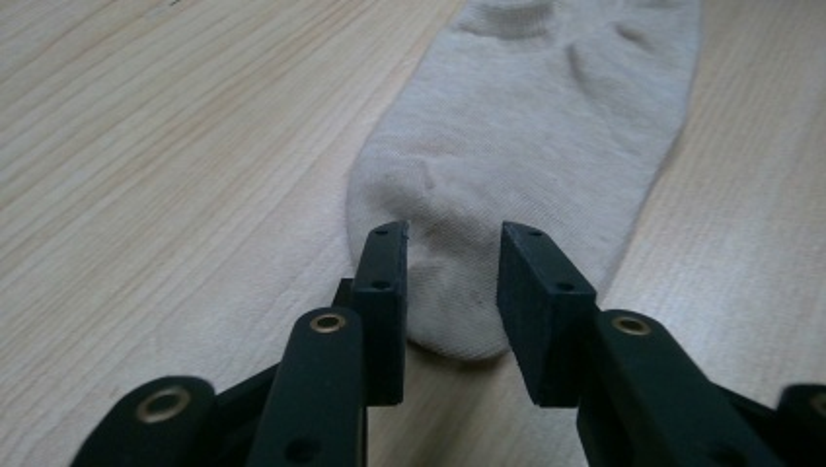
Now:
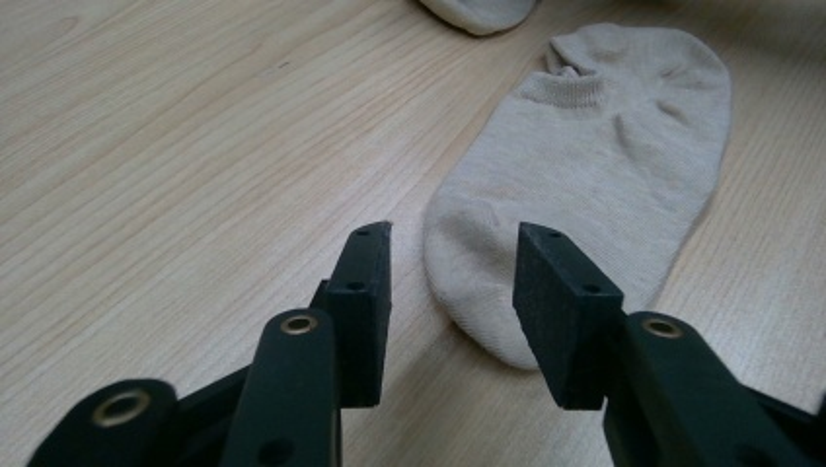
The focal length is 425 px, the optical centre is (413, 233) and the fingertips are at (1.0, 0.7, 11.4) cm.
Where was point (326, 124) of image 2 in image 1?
[227, 73]
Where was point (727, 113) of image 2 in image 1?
[696, 35]
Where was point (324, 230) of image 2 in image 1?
[225, 200]
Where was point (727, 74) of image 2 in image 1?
out of view
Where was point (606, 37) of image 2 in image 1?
out of view
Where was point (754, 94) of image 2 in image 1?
[727, 14]
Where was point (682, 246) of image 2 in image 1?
[647, 195]
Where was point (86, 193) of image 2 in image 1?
out of view
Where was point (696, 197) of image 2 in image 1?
[662, 136]
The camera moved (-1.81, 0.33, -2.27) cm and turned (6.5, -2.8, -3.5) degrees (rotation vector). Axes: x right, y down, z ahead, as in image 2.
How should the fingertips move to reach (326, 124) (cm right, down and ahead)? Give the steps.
Match in image 1: (227, 73)
Lens distortion: small
Corrected for the turn = (227, 73) rotated by (-6.5, 2.8, 3.5) degrees = (265, 119)
Parallax in x = 265 - 326 = -61 px
Pixels from centre = 265 - 413 = -148 px
Depth = (focal length * move right - pixels from centre * move ahead) / parallax = (425 * (-1.81) - (-148) * (-2.27)) / (-61) = (-769.25 - 335.96) / (-61) = -1105.21 / (-61) = 18.1 cm
Right of the camera = (x - centre x) * depth / focal length = (326 - 413) * 18.1 / 425 = -3.7 cm
Down from the camera = (y - centre y) * depth / focal length = (124 - 233) * 18.1 / 425 = -4.6 cm
From the fingertips = (right, down, depth) - fingertips = (-3.7, -4.6, 18.1) - (1.0, 0.7, 11.4) = (-4.7, -5.3, 6.7) cm
Would closing now pinch that exact spot? no
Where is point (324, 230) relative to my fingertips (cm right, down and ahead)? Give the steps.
Match in image 1: (225, 200)
Lens distortion: small
Corrected for the turn = (225, 200) rotated by (-6.5, 2.8, 3.5) degrees = (251, 238)
Parallax in x = 251 - 324 = -73 px
Pixels from centre = 251 - 413 = -162 px
Depth = (focal length * move right - pixels from centre * move ahead) / parallax = (425 * (-1.81) - (-162) * (-2.27)) / (-73) = (-769.25 - 367.74) / (-73) = -1136.99 / (-73) = 15.6 cm
Right of the camera = (x - centre x) * depth / focal length = (324 - 413) * 15.6 / 425 = -3.3 cm
Down from the camera = (y - centre y) * depth / focal length = (230 - 233) * 15.6 / 425 = -0.1 cm
From the fingertips = (right, down, depth) - fingertips = (-3.3, -0.1, 15.6) - (1.0, 0.7, 11.4) = (-4.3, -0.8, 4.2) cm
Would closing now pinch that exact spot? no
